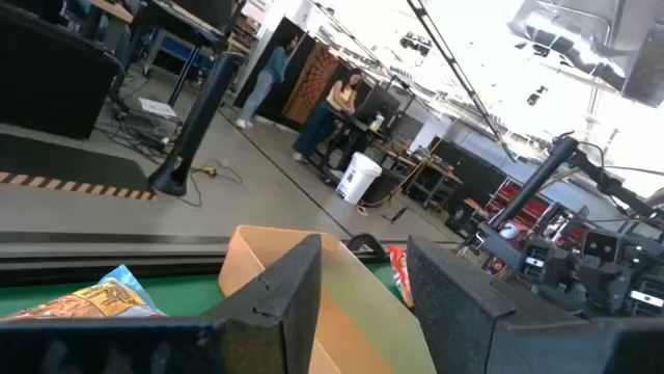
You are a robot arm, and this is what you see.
Question: does the tool need to go right to center on the packet @ <116, 297>
Answer: No

Question: I need the offset from my fingertips to the tan tray @ <369, 338> along my own left/right, up/down and forward/back axes. (Unit: meters) Roughly is fine.
Answer: 0.03 right, then 0.27 down, then 0.25 forward

Question: How far must the jaws travel forward to reach the level of the packet @ <116, 297> in meters? Roughly is fine.
Answer: 0.10

